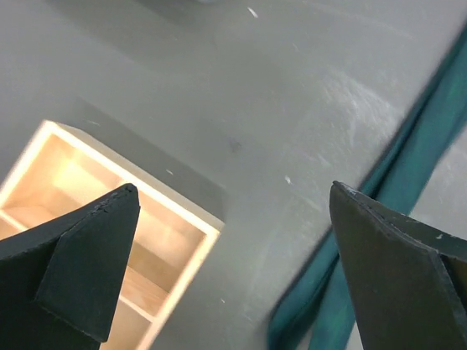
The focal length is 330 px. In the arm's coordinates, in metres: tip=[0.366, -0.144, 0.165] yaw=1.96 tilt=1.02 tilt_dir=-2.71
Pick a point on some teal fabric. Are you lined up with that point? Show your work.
Teal fabric: at (316, 303)
Where the gripper would land if it went straight down: (248, 194)
Error right in the picture ≈ 0.056 m
Error up in the picture ≈ -0.093 m
Picture right, in the arm's axes = (cos(yaw), sin(yaw)) = (cos(1.96), sin(1.96)) = (-0.379, 0.925)
Picture up, in the arm's axes = (-sin(yaw), cos(yaw)) = (-0.925, -0.379)
Move = error right × picture right + error up × picture up = 0.056 × (-0.379, 0.925) + (-0.093) × (-0.925, -0.379) = (0.065, 0.087) m
Goal = tip + move = (0.366, -0.144) + (0.065, 0.087) = (0.431, -0.057) m
Distance to move = √(0.065² + 0.087²) = 0.109 m
Lined up (within 0.02 m)? 0.109 ≥ 0.02, so no
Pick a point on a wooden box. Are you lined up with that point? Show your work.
Wooden box: at (64, 169)
Where the gripper would land if it went straight down: (248, 194)
Error right in the picture ≈ -0.170 m
Error up in the picture ≈ 0.024 m
Picture right, in the arm's axes = (cos(yaw), sin(yaw)) = (cos(1.96), sin(1.96)) = (-0.379, 0.925)
Picture up, in the arm's axes = (-sin(yaw), cos(yaw)) = (-0.925, -0.379)
Move = error right × picture right + error up × picture up = -0.170 × (-0.379, 0.925) + 0.024 × (-0.925, -0.379) = (0.042, -0.166) m
Goal = tip + move = (0.366, -0.144) + (0.042, -0.166) = (0.408, -0.310) m
Distance to move = √(0.042² + (-0.166)²) = 0.171 m
Lined up (within 0.02 m)? 0.171 ≥ 0.02, so no
